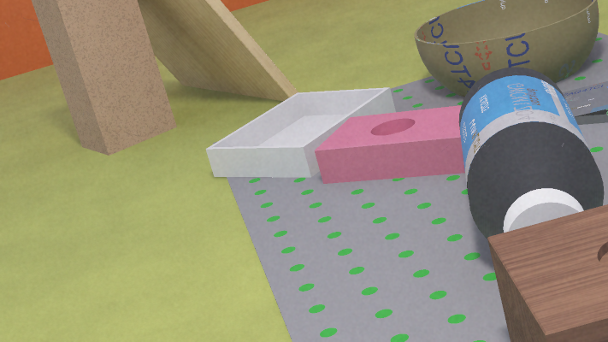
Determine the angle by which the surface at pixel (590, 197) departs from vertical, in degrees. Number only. 3
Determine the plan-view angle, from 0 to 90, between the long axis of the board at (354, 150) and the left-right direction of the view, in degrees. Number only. 26
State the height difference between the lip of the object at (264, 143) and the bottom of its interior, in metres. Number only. 0.015
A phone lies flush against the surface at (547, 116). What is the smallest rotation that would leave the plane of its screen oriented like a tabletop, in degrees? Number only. 26
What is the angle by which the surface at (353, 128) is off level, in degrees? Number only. 0
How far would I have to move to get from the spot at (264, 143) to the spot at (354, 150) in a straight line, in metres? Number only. 0.116
